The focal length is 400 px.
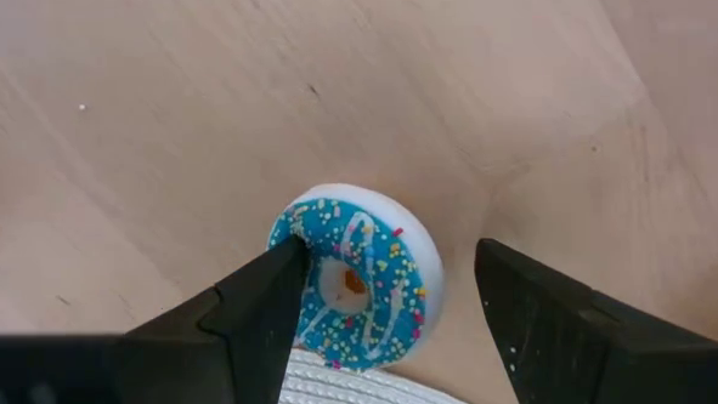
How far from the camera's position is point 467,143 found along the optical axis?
10.2cm

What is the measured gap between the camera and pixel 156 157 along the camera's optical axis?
0.105m

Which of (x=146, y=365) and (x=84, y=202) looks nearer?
(x=146, y=365)

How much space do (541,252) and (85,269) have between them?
5.29 inches

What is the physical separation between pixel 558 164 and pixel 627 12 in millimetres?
38

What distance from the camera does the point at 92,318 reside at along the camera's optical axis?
0.402 feet

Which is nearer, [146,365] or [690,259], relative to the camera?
[146,365]

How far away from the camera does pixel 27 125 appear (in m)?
0.103

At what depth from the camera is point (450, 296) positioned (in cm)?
11.6

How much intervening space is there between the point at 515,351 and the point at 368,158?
57 mm

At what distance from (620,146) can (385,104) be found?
62mm

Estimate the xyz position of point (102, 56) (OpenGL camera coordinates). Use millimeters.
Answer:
(-65, 37, -97)

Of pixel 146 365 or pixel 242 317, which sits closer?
pixel 146 365

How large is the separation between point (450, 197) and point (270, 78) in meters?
0.056

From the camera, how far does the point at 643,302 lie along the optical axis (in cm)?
11.6

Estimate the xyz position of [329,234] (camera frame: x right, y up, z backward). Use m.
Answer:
(-0.007, -0.008, -0.099)

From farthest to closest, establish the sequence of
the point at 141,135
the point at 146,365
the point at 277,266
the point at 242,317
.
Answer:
the point at 141,135 > the point at 277,266 > the point at 242,317 > the point at 146,365

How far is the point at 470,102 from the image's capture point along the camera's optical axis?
0.323 ft

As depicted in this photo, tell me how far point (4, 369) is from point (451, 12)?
0.099 m

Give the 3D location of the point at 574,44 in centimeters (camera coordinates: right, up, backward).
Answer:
(5.2, 3.8, -9.4)

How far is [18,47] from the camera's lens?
9.7cm

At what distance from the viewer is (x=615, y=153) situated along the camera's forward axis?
0.102 meters

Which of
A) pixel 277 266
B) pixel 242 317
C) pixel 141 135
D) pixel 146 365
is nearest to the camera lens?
pixel 146 365
